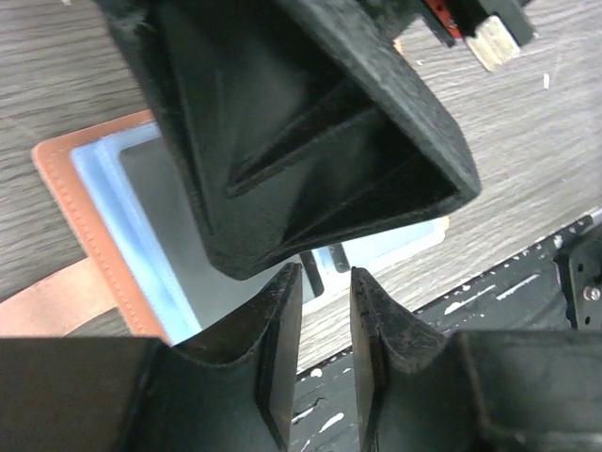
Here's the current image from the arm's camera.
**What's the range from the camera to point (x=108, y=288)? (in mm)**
I'd estimate 159 millimeters.

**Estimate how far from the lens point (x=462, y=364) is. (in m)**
0.034 meters.

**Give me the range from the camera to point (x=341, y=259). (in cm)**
It's 18.8 centimeters away.

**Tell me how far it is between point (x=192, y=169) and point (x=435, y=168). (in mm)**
Around 50 millimeters, point to point.

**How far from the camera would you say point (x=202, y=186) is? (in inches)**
The depth is 3.7 inches.

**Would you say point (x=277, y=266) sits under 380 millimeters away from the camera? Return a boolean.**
True

